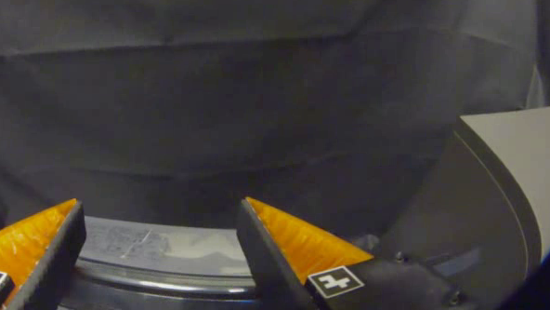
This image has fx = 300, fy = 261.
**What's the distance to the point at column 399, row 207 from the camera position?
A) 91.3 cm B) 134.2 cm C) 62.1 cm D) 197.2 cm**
A

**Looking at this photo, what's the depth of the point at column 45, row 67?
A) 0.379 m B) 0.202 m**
A

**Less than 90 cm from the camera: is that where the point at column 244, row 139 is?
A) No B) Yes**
B

